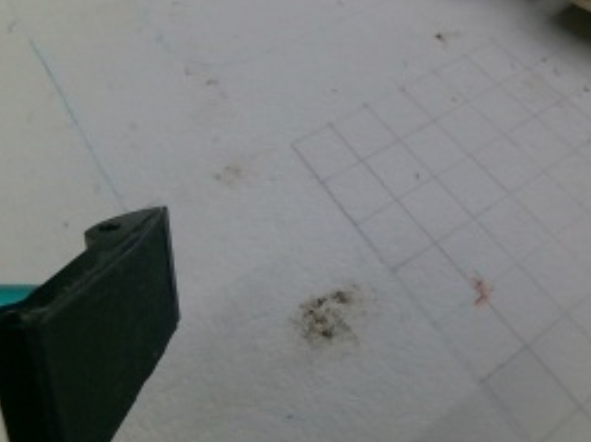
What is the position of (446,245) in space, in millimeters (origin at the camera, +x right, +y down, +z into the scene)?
(56, 9, 184)

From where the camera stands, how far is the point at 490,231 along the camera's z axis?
18.6 centimetres

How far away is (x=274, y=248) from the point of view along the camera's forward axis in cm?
18.9

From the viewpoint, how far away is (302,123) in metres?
0.221

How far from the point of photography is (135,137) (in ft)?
0.731

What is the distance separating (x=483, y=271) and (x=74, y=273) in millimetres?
142

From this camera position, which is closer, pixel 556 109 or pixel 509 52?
pixel 556 109

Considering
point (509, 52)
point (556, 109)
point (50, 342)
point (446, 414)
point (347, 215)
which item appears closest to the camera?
point (50, 342)

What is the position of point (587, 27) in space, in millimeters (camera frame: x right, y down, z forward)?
(151, -101, 246)

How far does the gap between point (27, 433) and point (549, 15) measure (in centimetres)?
28.4

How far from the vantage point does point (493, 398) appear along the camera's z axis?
15.4cm

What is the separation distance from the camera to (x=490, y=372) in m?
0.158

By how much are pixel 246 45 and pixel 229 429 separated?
6.91 inches

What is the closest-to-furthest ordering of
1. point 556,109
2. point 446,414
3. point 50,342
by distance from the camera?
point 50,342
point 446,414
point 556,109

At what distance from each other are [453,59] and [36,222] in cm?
19.3

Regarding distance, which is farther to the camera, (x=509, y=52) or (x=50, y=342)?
(x=509, y=52)

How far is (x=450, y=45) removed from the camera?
242 millimetres

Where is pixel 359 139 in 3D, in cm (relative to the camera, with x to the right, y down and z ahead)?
(2.7, -3.5, 21.4)

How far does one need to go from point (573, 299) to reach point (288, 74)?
15.5 centimetres

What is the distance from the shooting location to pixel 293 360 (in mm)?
166

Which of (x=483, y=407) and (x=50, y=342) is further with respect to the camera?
(x=483, y=407)

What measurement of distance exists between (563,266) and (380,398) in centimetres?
8.2

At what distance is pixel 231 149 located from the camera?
215mm
